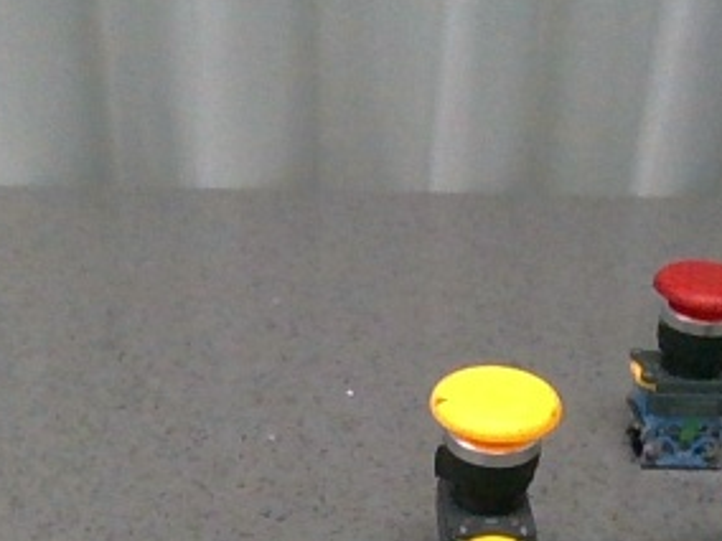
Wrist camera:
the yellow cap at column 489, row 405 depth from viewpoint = 12 inches.
